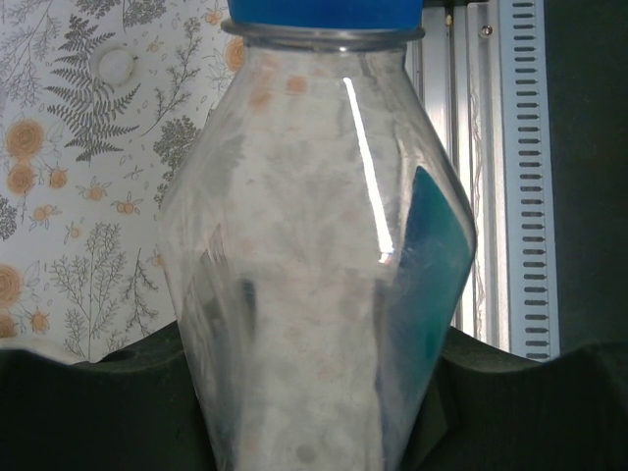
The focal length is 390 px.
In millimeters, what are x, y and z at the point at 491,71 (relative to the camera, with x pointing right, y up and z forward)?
(167, 153, 353)

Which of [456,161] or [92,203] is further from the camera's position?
[92,203]

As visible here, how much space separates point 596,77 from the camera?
34.5 cm

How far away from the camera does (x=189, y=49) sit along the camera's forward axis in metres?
0.379

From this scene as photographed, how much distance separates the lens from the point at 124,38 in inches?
15.20

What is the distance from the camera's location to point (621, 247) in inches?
12.91

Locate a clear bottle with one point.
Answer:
(314, 295)

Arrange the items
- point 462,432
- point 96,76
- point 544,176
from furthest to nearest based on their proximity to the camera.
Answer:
point 96,76 → point 544,176 → point 462,432

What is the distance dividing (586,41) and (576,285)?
0.223m

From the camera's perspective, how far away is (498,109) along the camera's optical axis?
0.349 metres

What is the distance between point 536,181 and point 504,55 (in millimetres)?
121

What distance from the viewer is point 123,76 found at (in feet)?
1.252

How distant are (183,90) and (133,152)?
77 mm

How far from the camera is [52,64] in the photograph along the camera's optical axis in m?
0.390

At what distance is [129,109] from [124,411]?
1.276 ft

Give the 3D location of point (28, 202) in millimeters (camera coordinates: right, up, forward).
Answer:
(-278, 33, 375)

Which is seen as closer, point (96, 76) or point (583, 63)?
point (583, 63)

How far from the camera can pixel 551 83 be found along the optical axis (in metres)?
0.347
